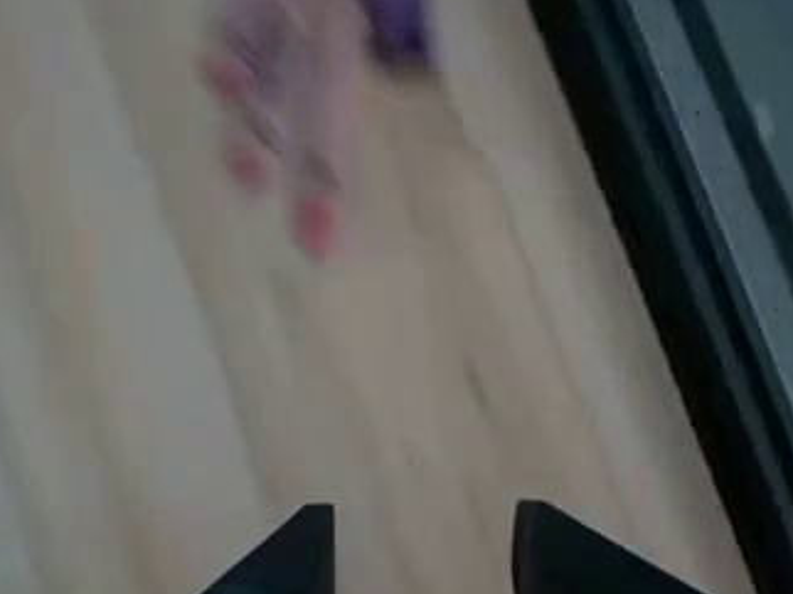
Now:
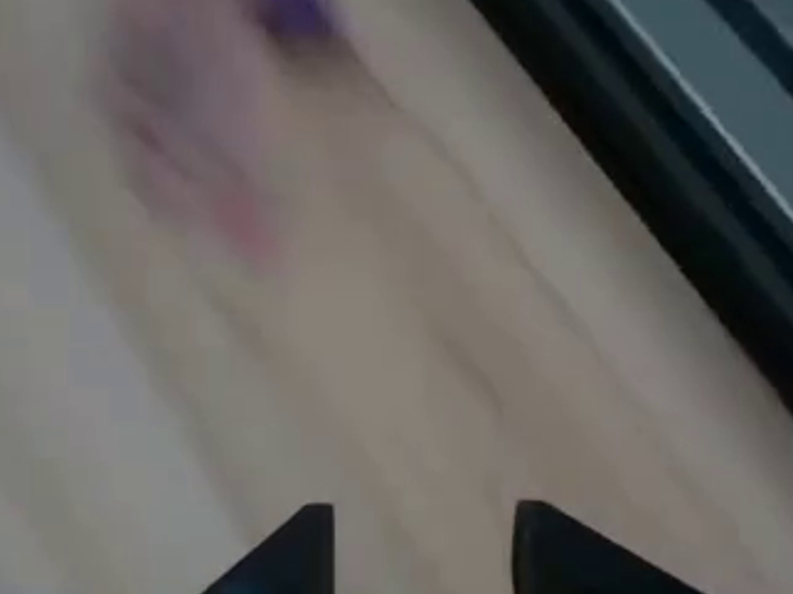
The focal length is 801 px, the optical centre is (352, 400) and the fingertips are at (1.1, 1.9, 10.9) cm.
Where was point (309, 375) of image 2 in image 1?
[344, 374]
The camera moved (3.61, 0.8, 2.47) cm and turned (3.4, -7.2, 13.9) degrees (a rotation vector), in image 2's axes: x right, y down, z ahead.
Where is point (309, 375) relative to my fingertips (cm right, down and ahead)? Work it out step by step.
Same point in image 1: (344, 374)
Lens distortion: small
With the camera's turn undone = (344, 374) rotated by (-3.4, 7.2, -13.9) degrees = (444, 412)
Shift in x = 444 − 309 = 135 px
Pixels from centre = 444 − 352 = 92 px
Depth = (focal length × move right − pixels from centre × move ahead) ÷ shift = (801 × 3.61 − 92 × 2.47) ÷ 135 = (2891.61 − 227.24) ÷ 135 = 2664.37 ÷ 135 = 19.7 cm
Right of the camera = (x − centre x) × depth ÷ focal length = (309 − 352) × 19.7 ÷ 801 = -1.1 cm
Down from the camera = (y − centre y) × depth ÷ focal length = (375 − 400) × 19.7 ÷ 801 = -0.6 cm
Offset = (right, down, depth) − fingertips = (-1.1, -0.6, 19.7) − (1.1, 1.9, 10.9) = (-2.2, -2.5, 8.8) cm
Between the fingers? no
